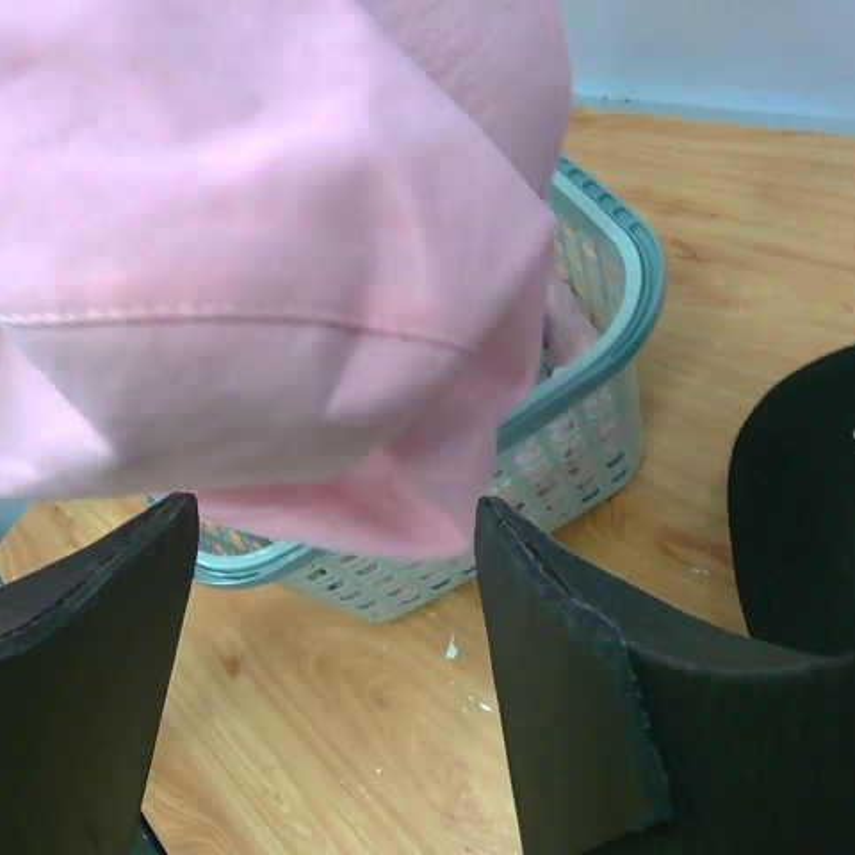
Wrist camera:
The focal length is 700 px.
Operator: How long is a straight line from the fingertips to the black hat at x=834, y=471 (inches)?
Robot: 8.3
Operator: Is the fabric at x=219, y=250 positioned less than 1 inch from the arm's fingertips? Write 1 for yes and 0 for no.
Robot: 0
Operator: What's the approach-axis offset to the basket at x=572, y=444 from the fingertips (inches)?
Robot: 5.9
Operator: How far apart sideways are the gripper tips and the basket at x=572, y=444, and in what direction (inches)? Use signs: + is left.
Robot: -4.6
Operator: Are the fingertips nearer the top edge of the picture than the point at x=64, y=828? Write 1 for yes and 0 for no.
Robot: 1
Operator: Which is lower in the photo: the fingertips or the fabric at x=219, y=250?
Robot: the fingertips
